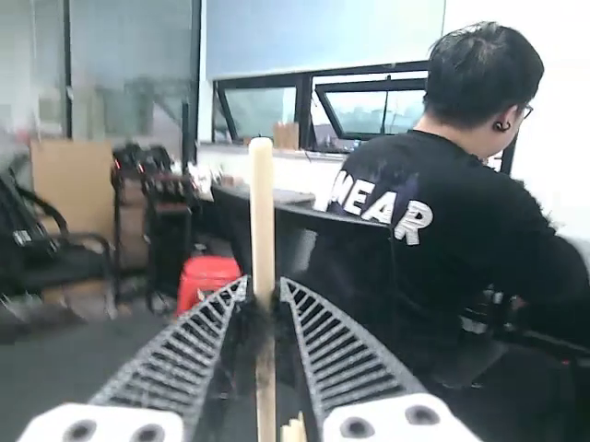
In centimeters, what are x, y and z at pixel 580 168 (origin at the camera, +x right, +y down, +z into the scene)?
(101.4, -16.1, 146.6)

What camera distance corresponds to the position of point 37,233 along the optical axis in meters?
1.526

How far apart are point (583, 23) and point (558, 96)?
0.249m

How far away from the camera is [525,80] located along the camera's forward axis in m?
0.677

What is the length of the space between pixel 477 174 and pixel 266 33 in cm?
210.9

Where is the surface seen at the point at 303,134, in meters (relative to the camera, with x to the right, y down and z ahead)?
(0.078, -0.453, 2.357)

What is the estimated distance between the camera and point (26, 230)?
1.510 meters

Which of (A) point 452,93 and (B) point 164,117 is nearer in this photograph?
(A) point 452,93

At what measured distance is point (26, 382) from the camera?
49.8 cm

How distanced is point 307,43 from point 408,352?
1.964m

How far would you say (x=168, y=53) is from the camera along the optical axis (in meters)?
2.729

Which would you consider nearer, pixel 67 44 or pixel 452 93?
pixel 452 93

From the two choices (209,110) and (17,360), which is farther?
(209,110)

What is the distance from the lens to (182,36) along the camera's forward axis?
2761mm

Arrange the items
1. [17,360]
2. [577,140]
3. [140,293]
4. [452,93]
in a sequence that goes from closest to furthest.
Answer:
[17,360], [452,93], [577,140], [140,293]

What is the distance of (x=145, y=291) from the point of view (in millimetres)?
2032

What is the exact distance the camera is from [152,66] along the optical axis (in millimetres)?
2690

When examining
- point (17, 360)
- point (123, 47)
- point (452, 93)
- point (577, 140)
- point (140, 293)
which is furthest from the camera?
point (123, 47)

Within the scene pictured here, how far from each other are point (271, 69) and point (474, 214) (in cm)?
205.4

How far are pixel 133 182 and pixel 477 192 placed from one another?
1707 millimetres

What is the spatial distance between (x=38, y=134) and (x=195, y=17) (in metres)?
1.245

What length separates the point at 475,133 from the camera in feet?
2.348

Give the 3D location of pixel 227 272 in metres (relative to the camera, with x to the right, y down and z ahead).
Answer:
(-0.251, 0.228, 1.674)
